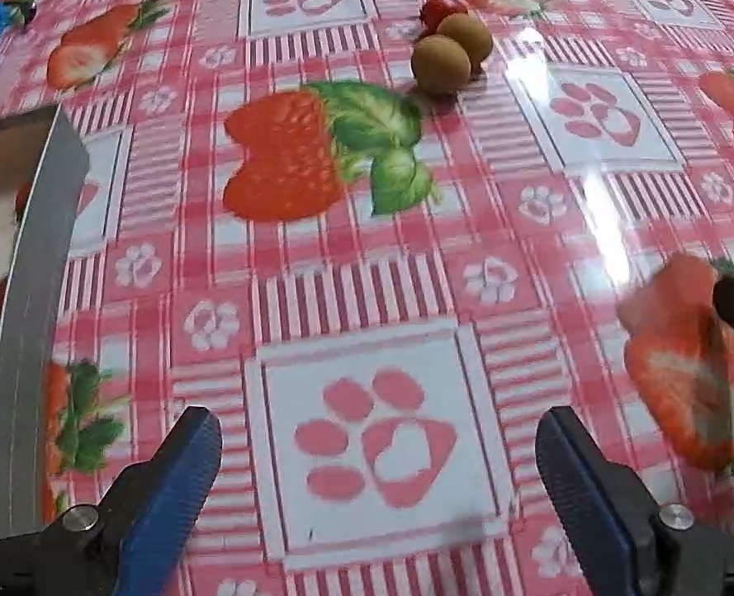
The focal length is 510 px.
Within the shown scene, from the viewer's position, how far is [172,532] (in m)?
0.082

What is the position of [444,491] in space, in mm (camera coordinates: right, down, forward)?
(23, 57, 140)

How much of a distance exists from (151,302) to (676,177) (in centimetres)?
22.2

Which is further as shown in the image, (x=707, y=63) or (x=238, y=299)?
(x=707, y=63)

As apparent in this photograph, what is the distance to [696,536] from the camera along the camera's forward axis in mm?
64

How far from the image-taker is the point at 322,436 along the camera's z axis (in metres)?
0.149

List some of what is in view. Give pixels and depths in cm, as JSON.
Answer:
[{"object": "tray", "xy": [38, 248], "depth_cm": 15.6}, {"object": "cherry tomato", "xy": [444, 9], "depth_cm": 21.8}, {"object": "bench", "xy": [391, 233], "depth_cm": 17.9}]

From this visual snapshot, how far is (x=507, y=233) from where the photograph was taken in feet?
0.585

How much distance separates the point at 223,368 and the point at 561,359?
11.0 cm

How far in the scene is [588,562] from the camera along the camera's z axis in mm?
77

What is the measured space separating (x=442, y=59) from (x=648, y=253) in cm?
11.4

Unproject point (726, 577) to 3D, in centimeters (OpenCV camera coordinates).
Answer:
(5.7, 4.6, 5.7)

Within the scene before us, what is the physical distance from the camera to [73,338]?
0.540ft

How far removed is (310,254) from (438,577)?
0.374 feet

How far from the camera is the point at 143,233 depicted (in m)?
0.183

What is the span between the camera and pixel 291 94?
214mm

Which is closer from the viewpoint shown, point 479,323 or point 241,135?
point 479,323
